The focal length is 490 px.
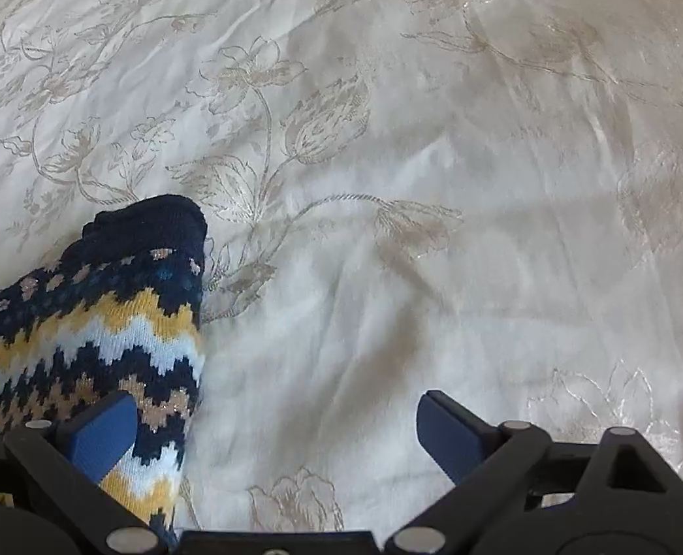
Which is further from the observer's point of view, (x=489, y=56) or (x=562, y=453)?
(x=489, y=56)

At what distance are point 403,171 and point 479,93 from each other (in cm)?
6.5

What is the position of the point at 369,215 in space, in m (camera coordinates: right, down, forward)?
(0.013, -0.029, 0.227)

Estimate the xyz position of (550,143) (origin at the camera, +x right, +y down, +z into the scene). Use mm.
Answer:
(104, -65, 217)

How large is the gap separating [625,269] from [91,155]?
31.7 centimetres

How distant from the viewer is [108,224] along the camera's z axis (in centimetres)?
21.8

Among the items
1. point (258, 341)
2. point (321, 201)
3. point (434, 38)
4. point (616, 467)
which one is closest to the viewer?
point (616, 467)

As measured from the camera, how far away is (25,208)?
10.99 inches

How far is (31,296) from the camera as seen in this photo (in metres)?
0.203

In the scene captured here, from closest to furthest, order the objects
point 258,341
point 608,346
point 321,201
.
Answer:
point 608,346 < point 258,341 < point 321,201

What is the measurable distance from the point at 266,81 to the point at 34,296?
0.185 metres

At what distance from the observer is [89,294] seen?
191mm

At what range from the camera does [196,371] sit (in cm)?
17.9

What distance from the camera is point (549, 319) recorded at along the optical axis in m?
0.188

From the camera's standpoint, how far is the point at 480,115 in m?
0.235

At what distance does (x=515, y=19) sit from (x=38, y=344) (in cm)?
31.4

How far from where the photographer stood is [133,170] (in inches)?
10.73

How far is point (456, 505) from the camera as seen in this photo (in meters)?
0.065

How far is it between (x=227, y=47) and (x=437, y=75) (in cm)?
14.8

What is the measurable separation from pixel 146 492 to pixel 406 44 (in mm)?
269

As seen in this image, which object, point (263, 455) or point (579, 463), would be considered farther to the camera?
point (263, 455)

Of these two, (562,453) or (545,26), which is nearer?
(562,453)

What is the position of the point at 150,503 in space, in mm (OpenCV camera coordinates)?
(-64, 79, 145)
